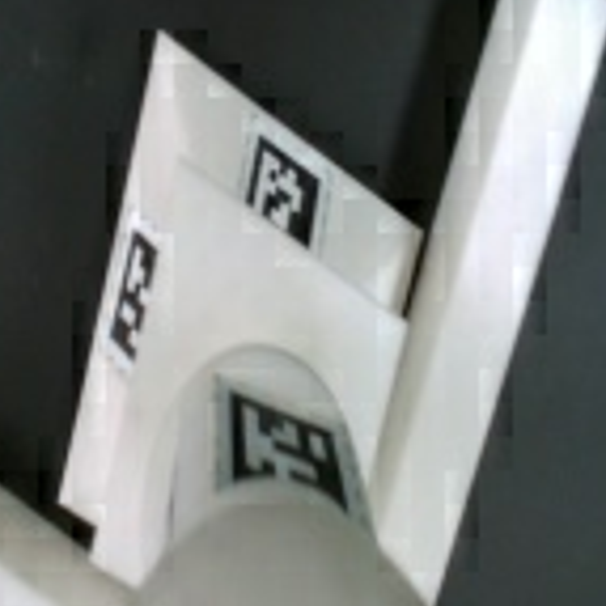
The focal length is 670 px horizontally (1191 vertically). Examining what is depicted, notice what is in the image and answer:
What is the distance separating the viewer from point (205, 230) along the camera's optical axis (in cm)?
14.7

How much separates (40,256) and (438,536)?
0.13 m

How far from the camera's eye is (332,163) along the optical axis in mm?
212

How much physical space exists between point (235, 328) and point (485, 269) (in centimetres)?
7.8

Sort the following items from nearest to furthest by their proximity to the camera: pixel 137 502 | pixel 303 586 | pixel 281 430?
1. pixel 303 586
2. pixel 281 430
3. pixel 137 502

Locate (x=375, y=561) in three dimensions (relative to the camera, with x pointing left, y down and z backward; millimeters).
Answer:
(-10, 19, -88)

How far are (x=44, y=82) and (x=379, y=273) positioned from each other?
0.10 m

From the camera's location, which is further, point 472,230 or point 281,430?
point 472,230

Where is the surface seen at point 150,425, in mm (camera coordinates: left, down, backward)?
(34, 15, -147)

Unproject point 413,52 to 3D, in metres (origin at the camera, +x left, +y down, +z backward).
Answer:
(-0.034, -0.044, -0.213)

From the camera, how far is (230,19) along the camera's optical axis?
20.5 cm

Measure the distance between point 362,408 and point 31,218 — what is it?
11.1 cm

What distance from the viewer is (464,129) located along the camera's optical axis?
0.21 metres

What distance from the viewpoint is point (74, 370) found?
0.21m

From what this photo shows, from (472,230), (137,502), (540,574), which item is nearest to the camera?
(137,502)

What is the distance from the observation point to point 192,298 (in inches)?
5.76

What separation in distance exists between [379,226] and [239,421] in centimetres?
9.1

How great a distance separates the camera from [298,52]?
0.21 metres

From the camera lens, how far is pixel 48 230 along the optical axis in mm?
202

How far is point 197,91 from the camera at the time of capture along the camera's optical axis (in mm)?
195

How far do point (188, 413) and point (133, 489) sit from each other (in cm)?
2.3

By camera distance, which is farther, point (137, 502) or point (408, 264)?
point (408, 264)

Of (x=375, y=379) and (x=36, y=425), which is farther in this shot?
(x=36, y=425)
